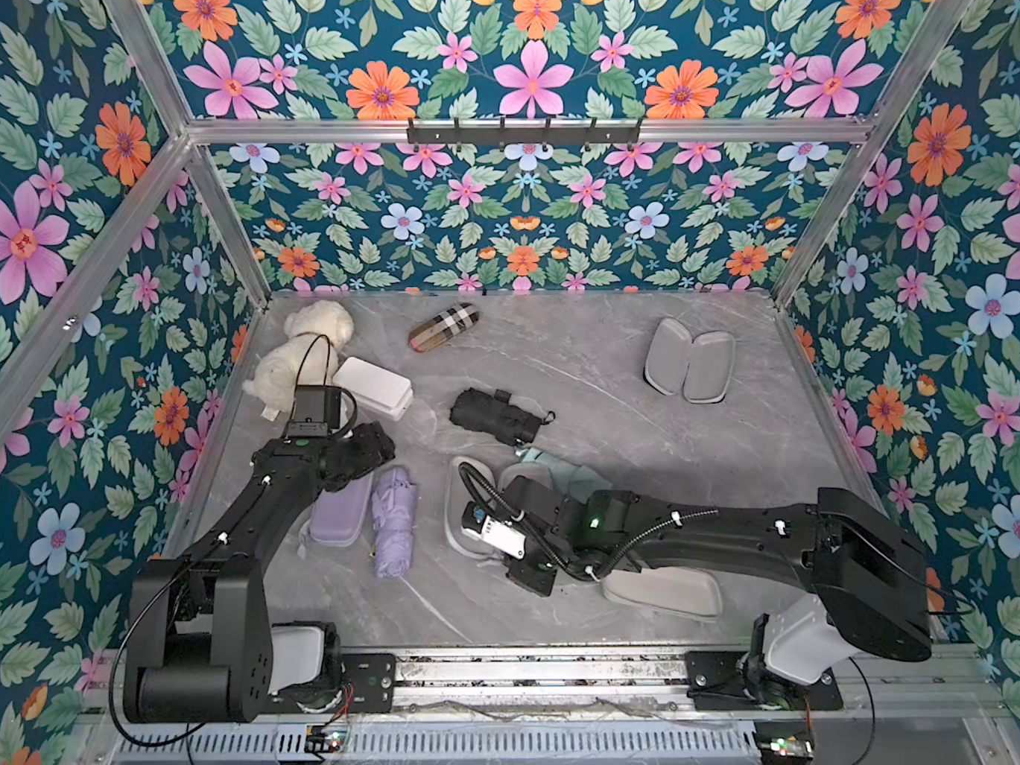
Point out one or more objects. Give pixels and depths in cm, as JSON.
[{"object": "black hook rail", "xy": [458, 137], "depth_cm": 94.2}, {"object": "plaid folded umbrella", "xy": [439, 328], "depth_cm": 112.5}]
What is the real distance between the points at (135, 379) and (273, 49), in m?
0.565
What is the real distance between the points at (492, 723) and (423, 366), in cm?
60.9
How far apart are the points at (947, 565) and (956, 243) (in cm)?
48.7
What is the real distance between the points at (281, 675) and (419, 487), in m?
0.403
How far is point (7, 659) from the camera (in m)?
0.635
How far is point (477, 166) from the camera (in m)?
1.029
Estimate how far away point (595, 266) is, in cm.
121.7
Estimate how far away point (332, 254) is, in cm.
118.6
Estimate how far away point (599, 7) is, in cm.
81.1
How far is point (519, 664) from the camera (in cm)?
77.8
